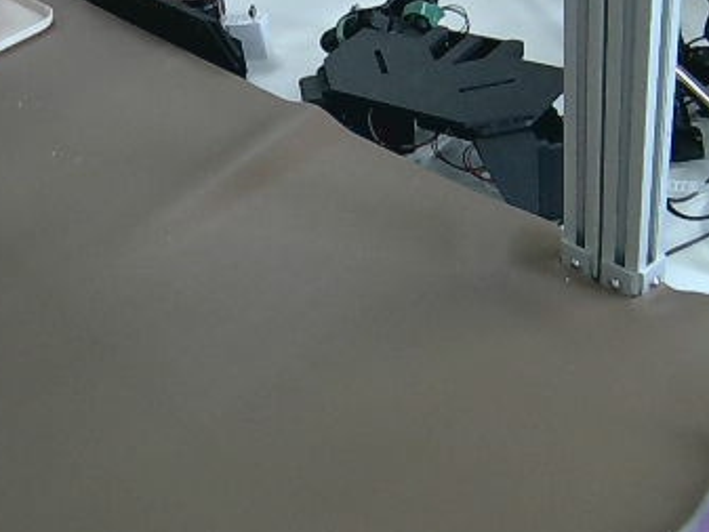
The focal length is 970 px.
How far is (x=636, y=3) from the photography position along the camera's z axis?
57.5 cm

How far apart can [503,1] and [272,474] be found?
2.792 feet

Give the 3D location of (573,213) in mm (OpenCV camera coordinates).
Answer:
(153, -38, 709)

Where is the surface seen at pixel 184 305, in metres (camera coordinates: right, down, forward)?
(-0.136, 0.032, 0.772)

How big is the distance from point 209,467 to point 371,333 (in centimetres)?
15.7

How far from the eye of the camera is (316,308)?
750 millimetres

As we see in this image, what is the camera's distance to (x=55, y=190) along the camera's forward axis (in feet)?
3.040

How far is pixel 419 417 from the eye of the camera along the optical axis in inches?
25.83

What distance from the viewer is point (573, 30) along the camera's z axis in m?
0.618

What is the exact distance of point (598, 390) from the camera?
658mm

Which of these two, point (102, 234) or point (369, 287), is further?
point (102, 234)

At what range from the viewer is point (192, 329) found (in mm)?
748

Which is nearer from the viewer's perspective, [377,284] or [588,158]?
[588,158]

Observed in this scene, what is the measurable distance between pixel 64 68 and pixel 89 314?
1.527 feet

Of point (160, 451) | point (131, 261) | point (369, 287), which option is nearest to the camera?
point (160, 451)

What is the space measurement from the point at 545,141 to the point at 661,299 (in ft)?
0.744

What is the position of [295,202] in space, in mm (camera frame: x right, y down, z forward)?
(-52, -56, 856)

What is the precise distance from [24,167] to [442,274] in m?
0.466

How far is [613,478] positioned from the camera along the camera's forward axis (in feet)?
1.987

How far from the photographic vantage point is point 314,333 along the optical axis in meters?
0.728

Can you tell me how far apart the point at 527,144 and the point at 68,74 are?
554 millimetres

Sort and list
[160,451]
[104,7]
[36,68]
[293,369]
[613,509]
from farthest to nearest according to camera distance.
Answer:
[104,7], [36,68], [293,369], [160,451], [613,509]

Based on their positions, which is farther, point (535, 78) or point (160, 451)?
point (535, 78)
